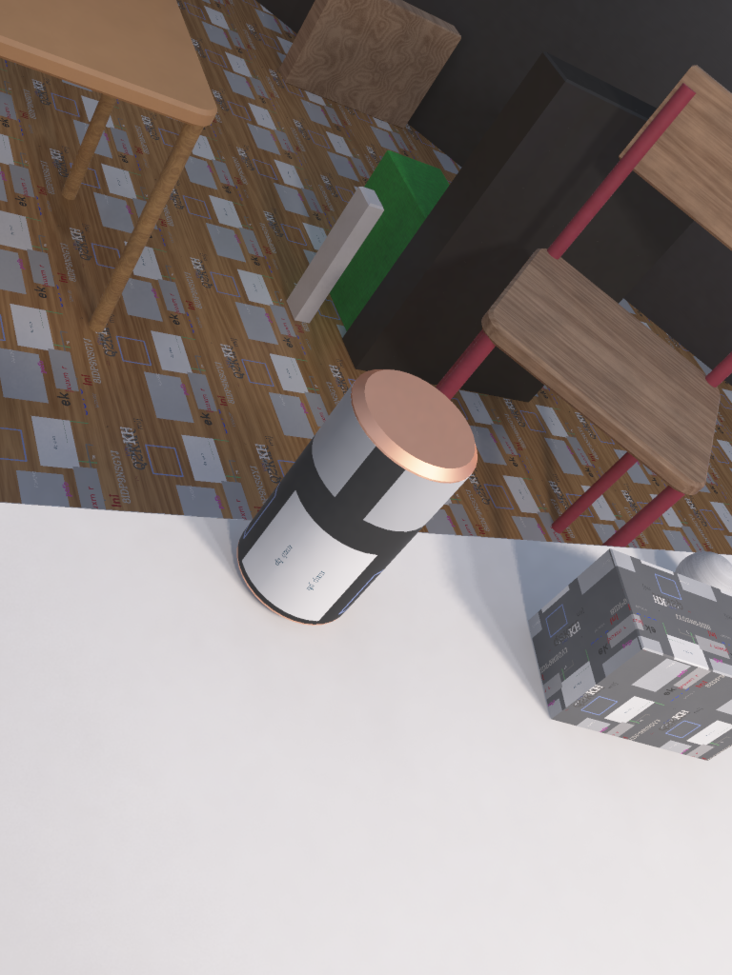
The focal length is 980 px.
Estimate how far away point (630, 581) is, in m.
0.528
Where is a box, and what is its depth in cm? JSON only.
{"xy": [640, 656], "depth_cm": 49.9}
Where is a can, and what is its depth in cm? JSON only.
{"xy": [355, 496], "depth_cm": 42.5}
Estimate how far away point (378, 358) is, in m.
2.084
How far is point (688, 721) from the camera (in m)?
0.551
